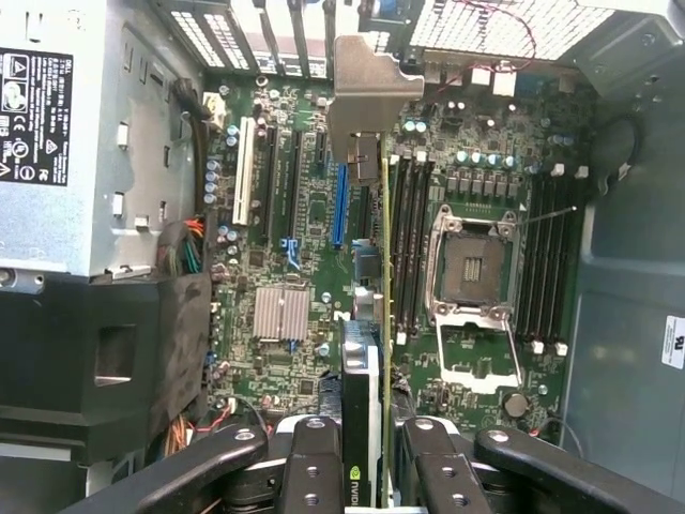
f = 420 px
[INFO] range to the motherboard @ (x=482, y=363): 14 inches
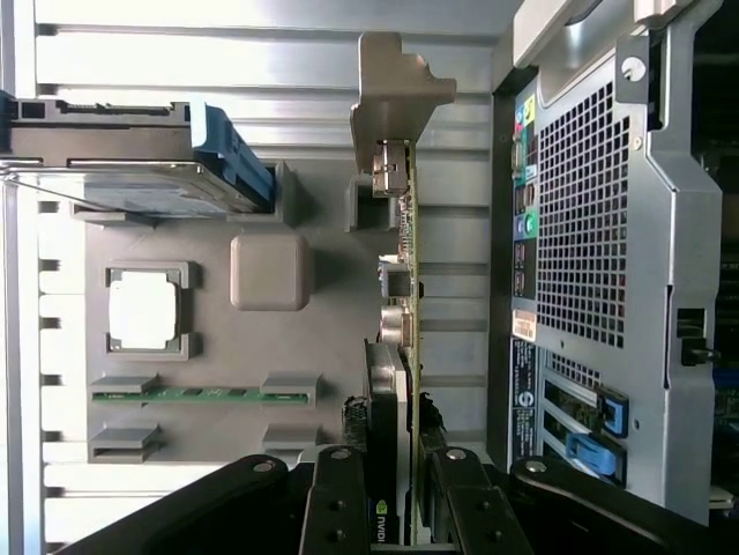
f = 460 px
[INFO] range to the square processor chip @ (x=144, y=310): 12 inches
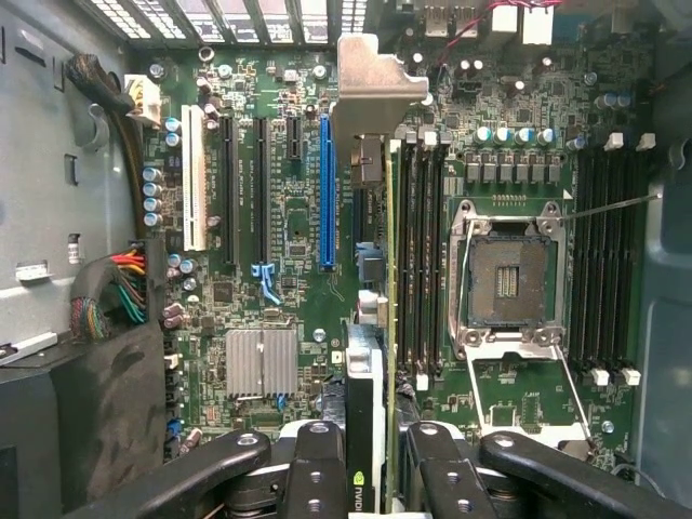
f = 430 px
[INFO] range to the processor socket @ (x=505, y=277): 11 inches
